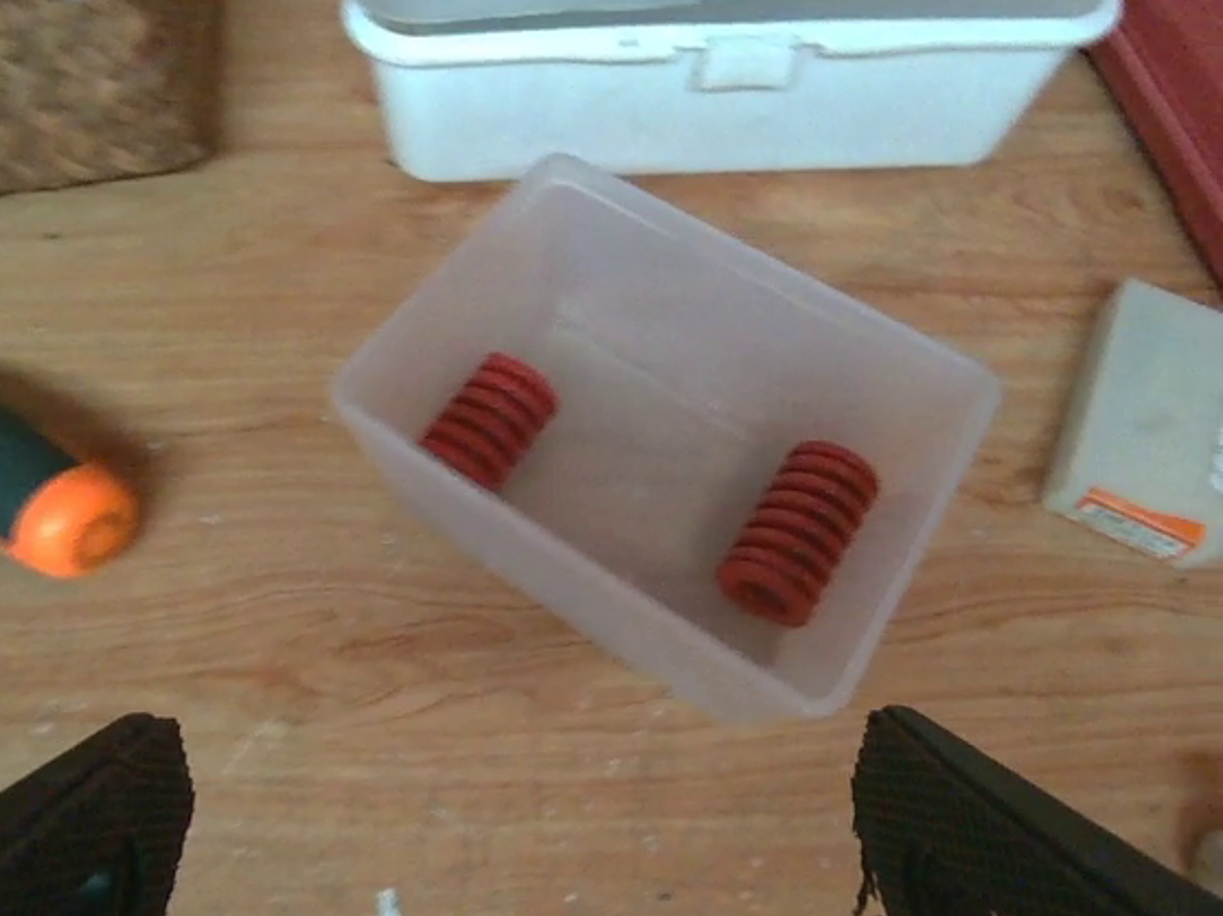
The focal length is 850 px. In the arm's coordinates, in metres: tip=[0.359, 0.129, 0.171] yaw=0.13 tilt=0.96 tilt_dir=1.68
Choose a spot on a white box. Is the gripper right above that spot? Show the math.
White box: pixel (919, 77)
Going straight down, the gripper lands at: (515, 846)
Offset right in the picture ≈ 0.144 m
Offset up in the picture ≈ 0.247 m
Picture right, in the arm's axes = (cos(yaw), sin(yaw)) = (cos(0.13), sin(0.13)) = (0.992, 0.130)
Picture up, in the arm's axes = (-sin(yaw), cos(yaw)) = (-0.130, 0.992)
Move = offset right × picture right + offset up × picture up = 0.144 × (0.992, 0.130) + 0.247 × (-0.130, 0.992) = (0.111, 0.264) m
Goal = tip + move = (0.359, 0.129) + (0.111, 0.264) = (0.470, 0.393) m
Length of the move = √(0.111² + 0.264²) = 0.286 m
Lined up (within 0.02 m)? 0.286 ≥ 0.02, so no
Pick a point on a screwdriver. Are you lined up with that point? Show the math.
Screwdriver: pixel (51, 507)
Going straight down, the gripper lands at: (515, 846)
Offset right in the picture ≈ -0.131 m
Offset up in the picture ≈ 0.084 m
Picture right, in the arm's axes = (cos(yaw), sin(yaw)) = (cos(0.13), sin(0.13)) = (0.992, 0.130)
Picture up, in the arm's axes = (-sin(yaw), cos(yaw)) = (-0.130, 0.992)
Move = offset right × picture right + offset up × picture up = -0.131 × (0.992, 0.130) + 0.084 × (-0.130, 0.992) = (-0.141, 0.066) m
Goal = tip + move = (0.359, 0.129) + (-0.141, 0.066) = (0.218, 0.195) m
Length of the move = √((-0.141)² + 0.066²) = 0.156 m
Lined up (within 0.02 m)? 0.156 ≥ 0.02, so no
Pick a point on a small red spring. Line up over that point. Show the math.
Small red spring: pixel (792, 544)
Going straight down, the gripper lands at: (515, 846)
Offset right in the picture ≈ 0.079 m
Offset up in the picture ≈ 0.076 m
Picture right, in the arm's axes = (cos(yaw), sin(yaw)) = (cos(0.13), sin(0.13)) = (0.992, 0.130)
Picture up, in the arm's axes = (-sin(yaw), cos(yaw)) = (-0.130, 0.992)
Move = offset right × picture right + offset up × picture up = 0.079 × (0.992, 0.130) + 0.076 × (-0.130, 0.992) = (0.068, 0.086) m
Goal = tip + move = (0.359, 0.129) + (0.068, 0.086) = (0.427, 0.215) m
Length of the move = √(0.068² + 0.086²) = 0.110 m
Lined up to begin with (within 0.02 m)? 0.110 ≥ 0.02, so no
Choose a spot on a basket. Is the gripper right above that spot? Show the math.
Basket: pixel (3, 84)
Going straight down, the gripper lands at: (515, 846)
Offset right in the picture ≈ -0.175 m
Offset up in the picture ≈ 0.230 m
Picture right, in the arm's axes = (cos(yaw), sin(yaw)) = (cos(0.13), sin(0.13)) = (0.992, 0.130)
Picture up, in the arm's axes = (-sin(yaw), cos(yaw)) = (-0.130, 0.992)
Move = offset right × picture right + offset up × picture up = -0.175 × (0.992, 0.130) + 0.230 × (-0.130, 0.992) = (-0.203, 0.205) m
Goal = tip + move = (0.359, 0.129) + (-0.203, 0.205) = (0.156, 0.334) m
Length of the move = √((-0.203)² + 0.205²) = 0.289 m
Lined up (within 0.02 m)? 0.289 ≥ 0.02, so no
